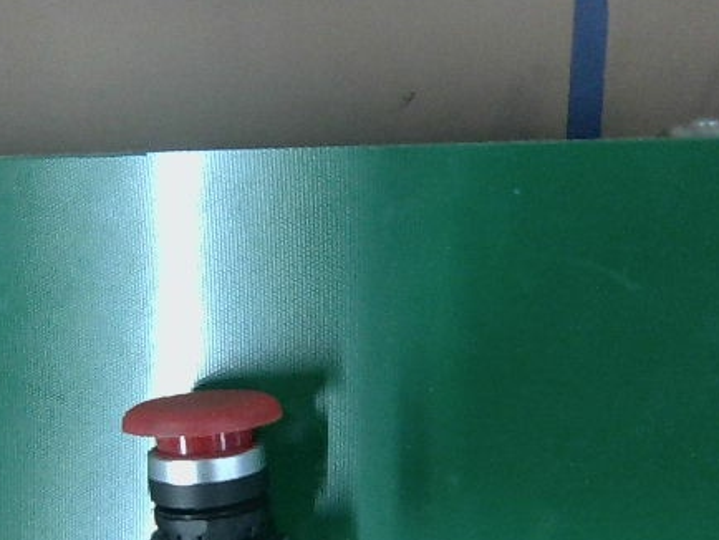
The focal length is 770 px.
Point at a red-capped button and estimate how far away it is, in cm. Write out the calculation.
Pixel: (197, 424)
Edges: (123, 428), (273, 421)
Apparent size = sqrt((273 - 123)^2 + (428 - 421)^2) = 150 px
True size: about 3.6 cm
Distance from the camera = focal length * true size / apparent size = 770 * 3.6 / 150 = 18.5 cm
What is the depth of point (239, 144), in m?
0.269
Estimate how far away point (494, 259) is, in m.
0.188
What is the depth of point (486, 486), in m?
0.195
